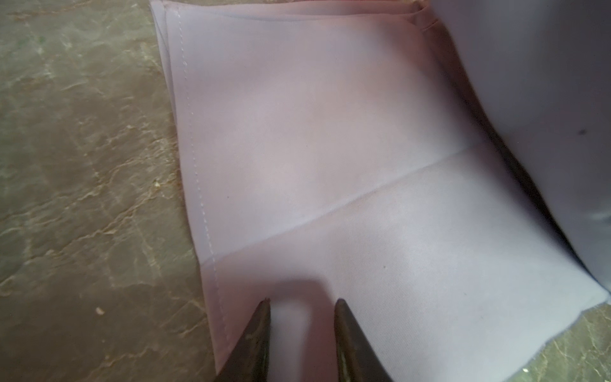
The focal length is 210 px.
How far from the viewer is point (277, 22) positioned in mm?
133

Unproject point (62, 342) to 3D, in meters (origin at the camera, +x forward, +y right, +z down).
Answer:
(0.085, -0.095, 0.057)

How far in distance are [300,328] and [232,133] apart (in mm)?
97

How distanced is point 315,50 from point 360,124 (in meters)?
0.05

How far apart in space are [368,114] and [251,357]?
0.11 m

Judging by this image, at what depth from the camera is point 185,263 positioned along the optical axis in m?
0.10

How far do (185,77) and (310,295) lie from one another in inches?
5.16

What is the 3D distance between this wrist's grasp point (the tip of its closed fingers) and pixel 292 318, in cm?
0.9

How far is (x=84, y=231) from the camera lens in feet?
0.32

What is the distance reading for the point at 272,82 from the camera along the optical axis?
0.12 metres

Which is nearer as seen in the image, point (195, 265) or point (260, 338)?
point (260, 338)

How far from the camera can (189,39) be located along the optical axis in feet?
0.42

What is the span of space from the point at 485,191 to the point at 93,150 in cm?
19.9

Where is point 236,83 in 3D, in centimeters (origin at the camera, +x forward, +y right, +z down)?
(12.2, -3.8, -5.6)

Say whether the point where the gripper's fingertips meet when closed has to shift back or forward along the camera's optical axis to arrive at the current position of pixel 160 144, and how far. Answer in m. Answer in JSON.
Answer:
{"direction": "forward", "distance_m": 0.018}

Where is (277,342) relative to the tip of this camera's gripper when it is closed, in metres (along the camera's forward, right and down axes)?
(0.001, -0.012, 0.014)

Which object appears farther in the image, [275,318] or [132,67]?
[132,67]

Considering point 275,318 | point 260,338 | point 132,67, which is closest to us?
point 260,338

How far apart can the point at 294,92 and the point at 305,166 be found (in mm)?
42

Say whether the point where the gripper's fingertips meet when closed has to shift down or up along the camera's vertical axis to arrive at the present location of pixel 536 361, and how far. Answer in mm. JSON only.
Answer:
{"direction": "down", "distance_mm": 38}

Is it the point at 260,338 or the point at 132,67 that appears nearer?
the point at 260,338

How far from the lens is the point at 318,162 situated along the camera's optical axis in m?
0.11

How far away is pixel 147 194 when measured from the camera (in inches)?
4.17

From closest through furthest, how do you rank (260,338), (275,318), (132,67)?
(260,338)
(275,318)
(132,67)

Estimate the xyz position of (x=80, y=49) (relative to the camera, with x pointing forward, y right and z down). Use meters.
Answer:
(0.119, -0.124, -0.073)

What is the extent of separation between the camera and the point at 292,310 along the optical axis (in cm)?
10.1

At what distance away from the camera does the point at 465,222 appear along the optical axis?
4.10 inches
